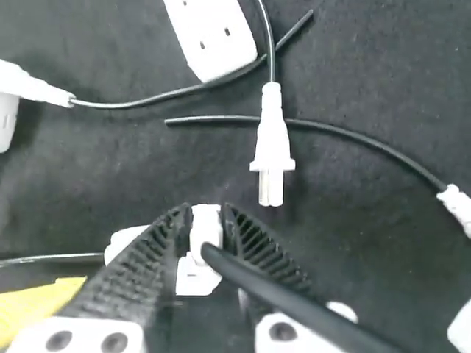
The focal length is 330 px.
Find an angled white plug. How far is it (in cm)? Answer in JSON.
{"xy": [211, 29], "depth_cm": 14.4}
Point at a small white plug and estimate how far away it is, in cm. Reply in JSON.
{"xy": [274, 159], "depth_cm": 13.7}
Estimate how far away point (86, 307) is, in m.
0.081
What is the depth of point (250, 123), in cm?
15.7
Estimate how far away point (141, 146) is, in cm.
17.0
